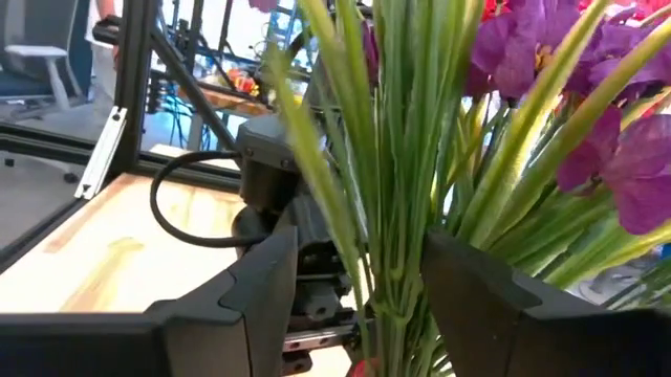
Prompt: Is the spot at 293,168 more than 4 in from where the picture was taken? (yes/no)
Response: Yes

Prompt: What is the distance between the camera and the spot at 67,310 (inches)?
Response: 11.3

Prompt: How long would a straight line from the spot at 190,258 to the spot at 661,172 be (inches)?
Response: 16.3

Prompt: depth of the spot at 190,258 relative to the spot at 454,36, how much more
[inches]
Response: 12.2

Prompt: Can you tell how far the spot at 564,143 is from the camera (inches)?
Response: 3.9

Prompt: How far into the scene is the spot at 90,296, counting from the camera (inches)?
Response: 12.1

